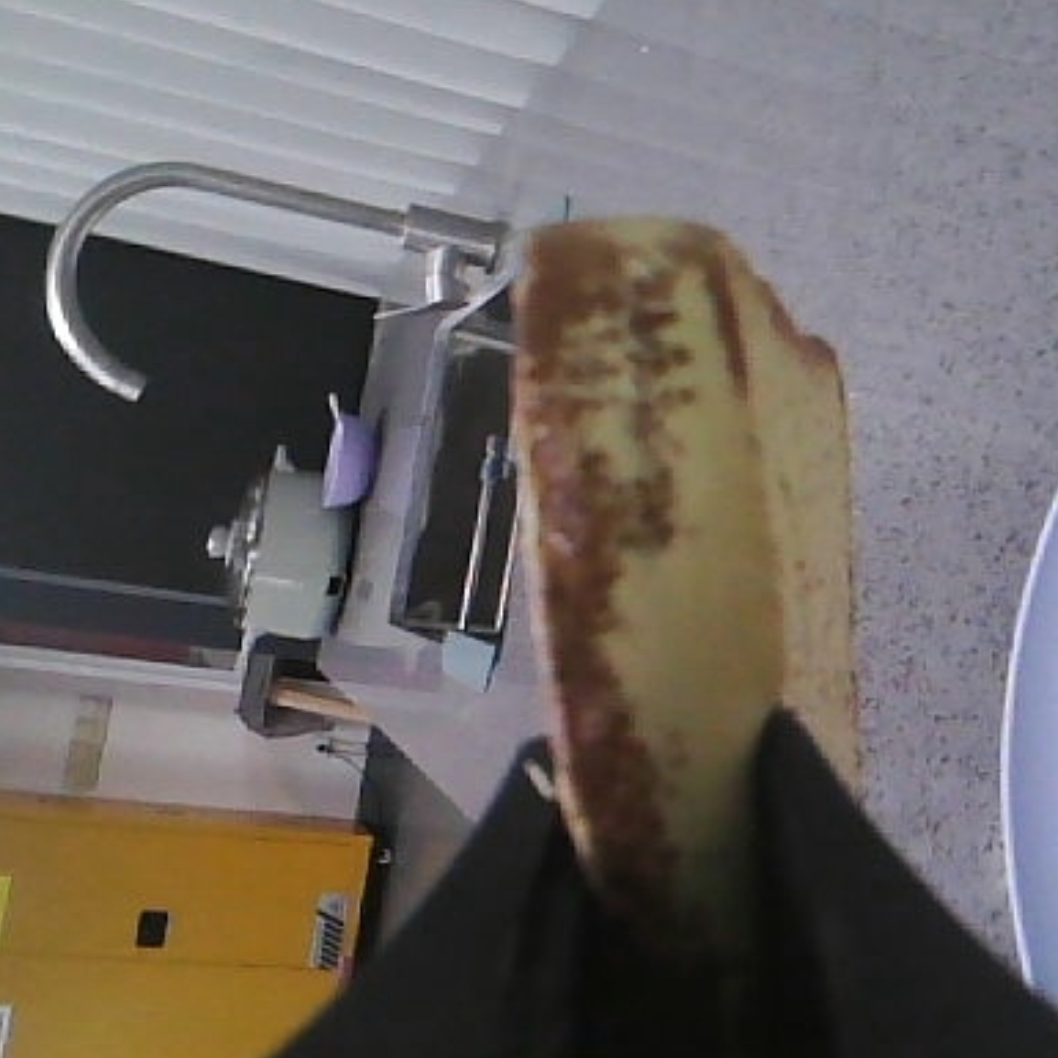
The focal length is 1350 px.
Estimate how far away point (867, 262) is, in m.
0.523
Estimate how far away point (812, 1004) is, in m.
0.079
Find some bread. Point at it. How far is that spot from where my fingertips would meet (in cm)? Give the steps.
Where the fingertips would meet: pixel (677, 834), depth ≈ 11.7 cm
Bread: pixel (680, 410), depth ≈ 10.1 cm
Ahead = object depth - fingertip depth = 10.1 - 11.7 = -1.6 cm
Right of the fingertips ≈ 0.0 cm
Down from the fingertips ≈ -3.6 cm
Total distance = √(ahead² + right² + down²) = √((-1.6)² + 0.0² + (-3.6)²) = 3.9 cm
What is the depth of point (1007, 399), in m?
0.415
